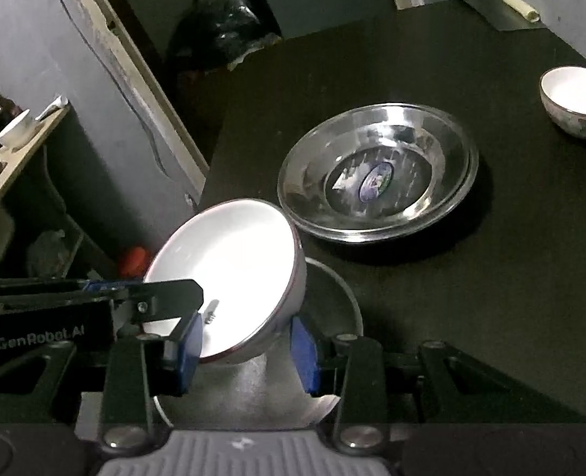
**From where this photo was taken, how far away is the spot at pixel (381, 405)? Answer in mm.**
67 mm

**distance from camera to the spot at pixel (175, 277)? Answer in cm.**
18.8 cm

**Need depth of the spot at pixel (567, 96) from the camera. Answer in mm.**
285 mm

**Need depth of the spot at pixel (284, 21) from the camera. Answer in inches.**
46.8 in

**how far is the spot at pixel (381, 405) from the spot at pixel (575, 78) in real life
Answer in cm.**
38.1 cm

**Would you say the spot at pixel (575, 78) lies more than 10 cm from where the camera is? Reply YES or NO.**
YES

